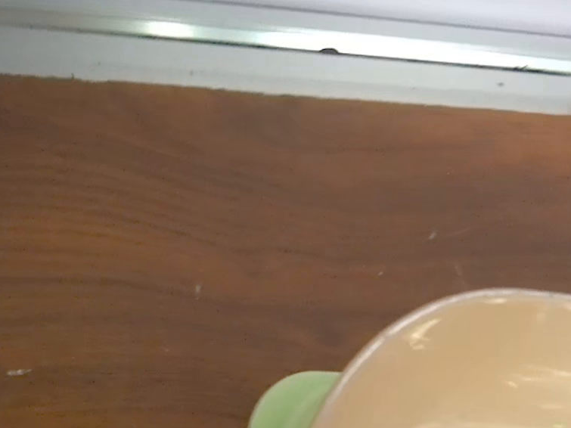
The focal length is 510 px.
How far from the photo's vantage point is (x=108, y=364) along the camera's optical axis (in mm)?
158

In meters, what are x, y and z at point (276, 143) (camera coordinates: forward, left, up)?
(0.201, 0.004, 0.022)

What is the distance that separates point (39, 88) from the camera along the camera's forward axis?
0.199 m

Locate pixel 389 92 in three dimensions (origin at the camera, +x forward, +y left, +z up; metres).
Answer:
(0.220, -0.041, 0.042)

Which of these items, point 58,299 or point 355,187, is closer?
point 58,299

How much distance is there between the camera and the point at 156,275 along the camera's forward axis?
0.173 m

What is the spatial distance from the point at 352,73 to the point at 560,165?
8.9cm

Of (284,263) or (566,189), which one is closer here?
(284,263)

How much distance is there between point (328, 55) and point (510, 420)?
0.150 m

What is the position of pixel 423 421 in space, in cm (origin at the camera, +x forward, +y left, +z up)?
(12.0, -3.4, -4.9)

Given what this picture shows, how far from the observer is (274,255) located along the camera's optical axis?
0.181 metres

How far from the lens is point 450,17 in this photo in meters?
0.226

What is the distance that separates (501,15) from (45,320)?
0.665ft

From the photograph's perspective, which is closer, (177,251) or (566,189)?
(177,251)

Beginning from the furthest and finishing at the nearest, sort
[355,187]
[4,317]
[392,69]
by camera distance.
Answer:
[392,69] > [355,187] > [4,317]

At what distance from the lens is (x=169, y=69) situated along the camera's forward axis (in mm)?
212

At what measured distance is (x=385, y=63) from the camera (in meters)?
0.225

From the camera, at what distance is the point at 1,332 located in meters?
0.159

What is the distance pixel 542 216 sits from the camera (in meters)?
0.202

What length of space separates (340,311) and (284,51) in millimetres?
103

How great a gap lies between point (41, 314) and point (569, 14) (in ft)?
0.734

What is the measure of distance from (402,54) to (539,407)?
0.477 feet

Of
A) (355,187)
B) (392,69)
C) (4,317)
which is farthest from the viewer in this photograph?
(392,69)
